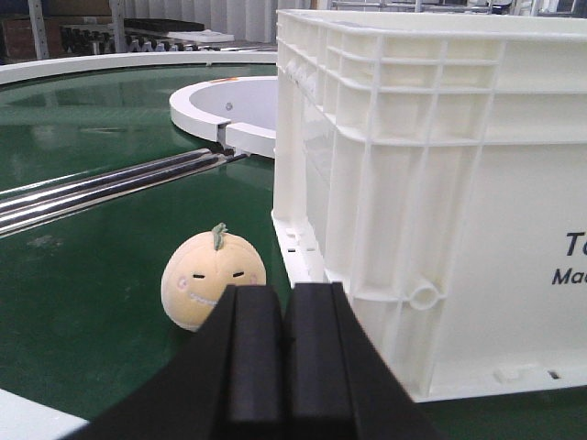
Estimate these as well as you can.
Is it more than 16 centimeters from the camera to the green table at column 83, row 302? Return a boolean.

True

Which is the more distant of the spot at column 524, row 218 and the spot at column 138, row 375?

I'd go with the spot at column 138, row 375.

Please determine whether the cream ball at column 212, row 280 is closer to the camera than the box at column 431, row 202. Return a boolean.

False

